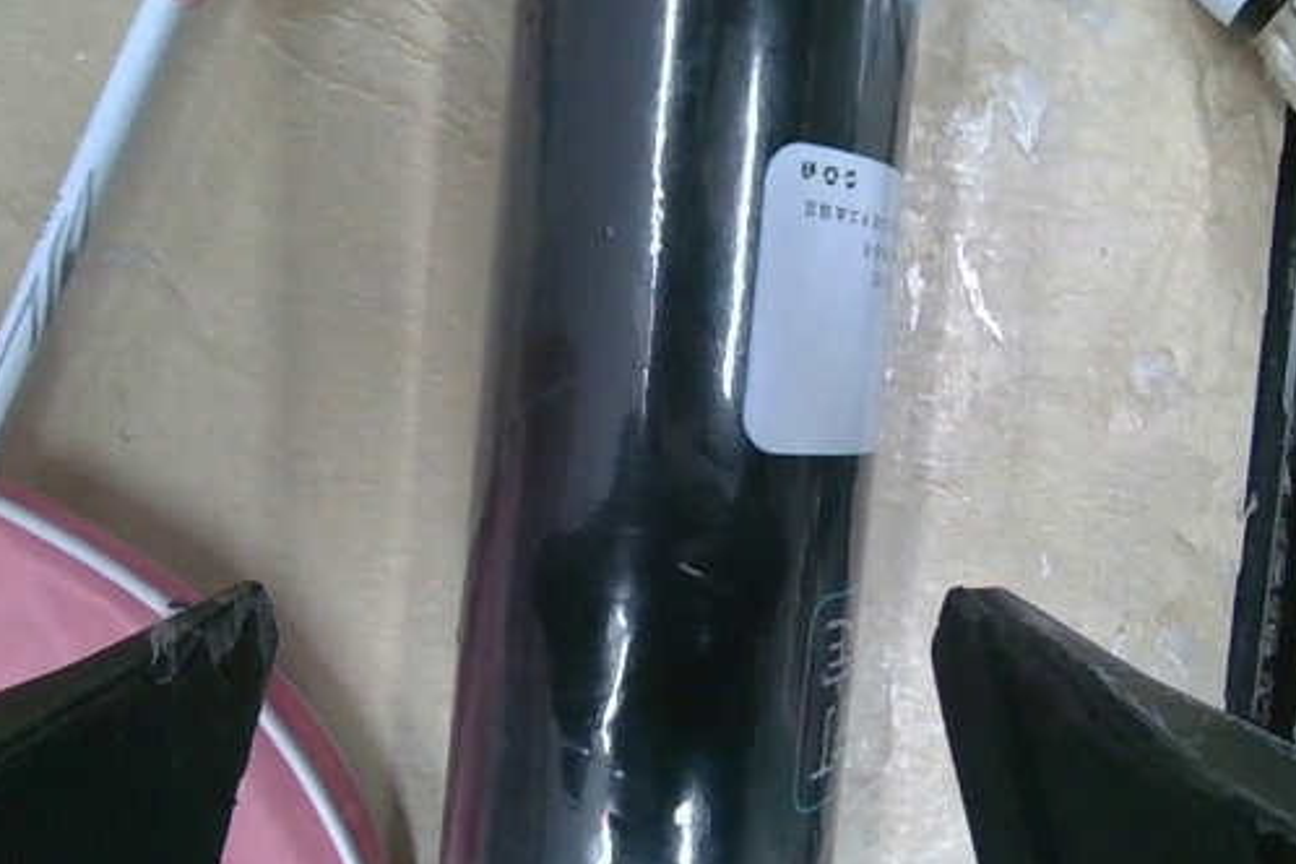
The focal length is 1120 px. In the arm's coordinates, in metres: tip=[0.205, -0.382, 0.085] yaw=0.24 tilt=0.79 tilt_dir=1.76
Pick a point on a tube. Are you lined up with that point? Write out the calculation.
Tube: at (688, 441)
Spot straight below the gripper: (629, 591)
Error right in the image ≈ 0.008 m
Error up in the image ≈ 0.022 m
Image right, in the arm's axes = (cos(yaw), sin(yaw)) = (cos(0.24), sin(0.24)) = (0.971, 0.238)
Image up, in the arm's axes = (-sin(yaw), cos(yaw)) = (-0.238, 0.971)
Move = error right × image right + error up × image up = 0.008 × (0.971, 0.238) + 0.022 × (-0.238, 0.971) = (0.003, 0.023) m
Goal = tip + move = (0.205, -0.382) + (0.003, 0.023) = (0.208, -0.359) m
Distance to move = √(0.003² + 0.023²) = 0.023 m
Lined up (within 0.02 m)? 0.023 ≥ 0.02, so no
